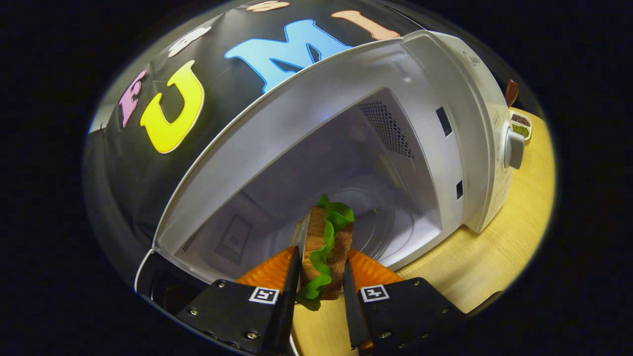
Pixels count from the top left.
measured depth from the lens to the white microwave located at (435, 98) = 67 millimetres
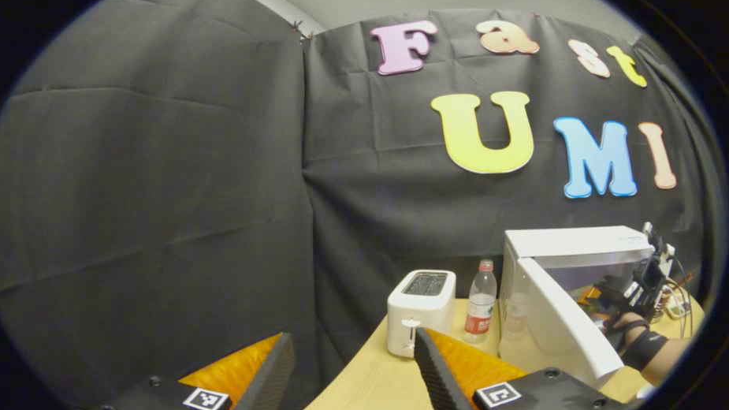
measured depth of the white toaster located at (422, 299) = 464 millimetres
